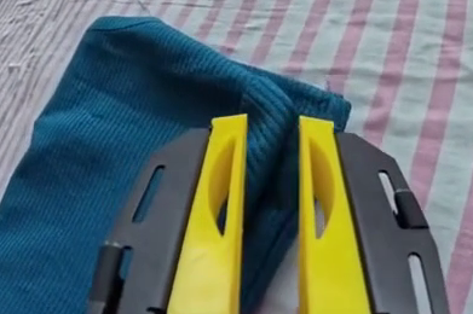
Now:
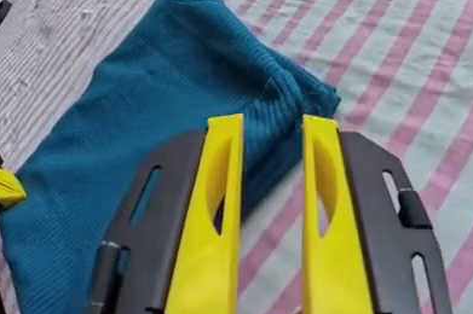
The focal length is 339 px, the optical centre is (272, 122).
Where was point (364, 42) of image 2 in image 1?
[358, 43]
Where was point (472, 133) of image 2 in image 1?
out of view
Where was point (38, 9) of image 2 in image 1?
out of view
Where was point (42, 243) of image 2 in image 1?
out of view
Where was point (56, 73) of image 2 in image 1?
out of view
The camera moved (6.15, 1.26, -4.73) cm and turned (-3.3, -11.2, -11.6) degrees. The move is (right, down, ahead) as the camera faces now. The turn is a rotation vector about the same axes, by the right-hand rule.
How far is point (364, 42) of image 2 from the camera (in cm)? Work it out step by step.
Match in image 1: (358, 43)
Lens distortion: small
Corrected for the turn = (358, 43) rotated by (3.3, 11.2, 11.6) degrees = (453, 43)
Parallax in x = 453 - 364 = 89 px
Pixels from centre = 453 - 272 = 181 px
Depth = (focal length * move right - pixels from centre * move ahead) / parallax = (339 * 6.15 - 181 * (-4.73)) / 89 = (2084.85 - (-856.13)) / 89 = 2940.98 / 89 = 33.0 cm
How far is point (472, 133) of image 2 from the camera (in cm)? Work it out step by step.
Match in image 1: out of view, so can't triangulate
Depth: about 24.3 cm
